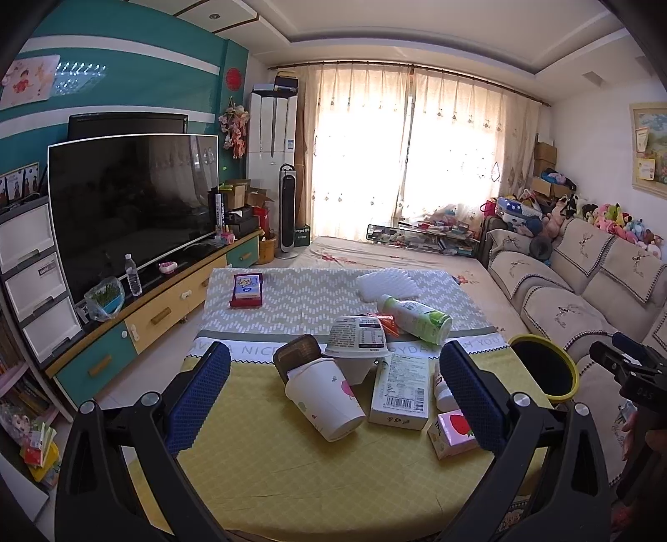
Given the point at (251, 77) and the point at (259, 305), return the one closer to the camera.
Answer: the point at (259, 305)
hey which is further back, the point at (382, 263) or the point at (434, 236)
Answer: the point at (434, 236)
Relative to the camera, is the point at (271, 179) nearer than the point at (219, 410)?
Answer: no
the depth at the point at (488, 249)?
Answer: about 2.25 m
